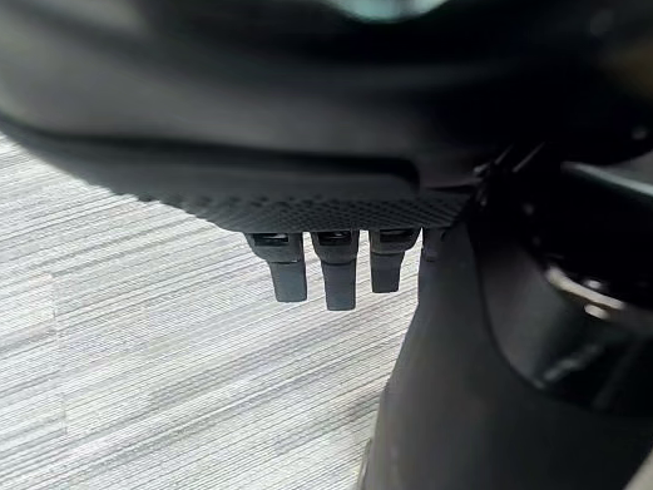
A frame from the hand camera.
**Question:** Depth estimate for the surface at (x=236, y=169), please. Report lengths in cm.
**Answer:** 6.4 cm

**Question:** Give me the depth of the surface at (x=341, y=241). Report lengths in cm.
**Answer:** 11.3 cm

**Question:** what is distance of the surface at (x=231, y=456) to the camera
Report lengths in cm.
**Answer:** 48.0 cm

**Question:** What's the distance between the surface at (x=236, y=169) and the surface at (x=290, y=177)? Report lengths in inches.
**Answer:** 0.3 in

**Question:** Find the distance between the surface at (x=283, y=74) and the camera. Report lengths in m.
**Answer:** 0.050 m

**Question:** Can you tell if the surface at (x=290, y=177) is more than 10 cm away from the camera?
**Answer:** Nope

